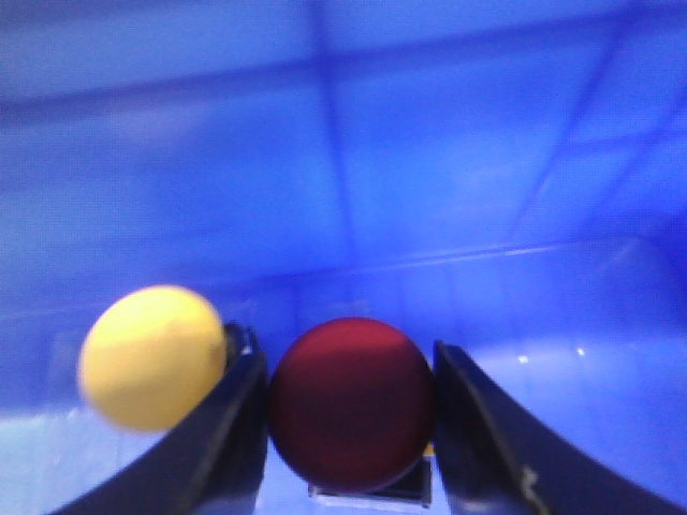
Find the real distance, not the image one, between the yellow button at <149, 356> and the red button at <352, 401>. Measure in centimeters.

5.9

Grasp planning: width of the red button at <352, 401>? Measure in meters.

0.034

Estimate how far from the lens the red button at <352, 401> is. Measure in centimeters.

10.7

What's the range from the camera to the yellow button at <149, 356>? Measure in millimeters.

135

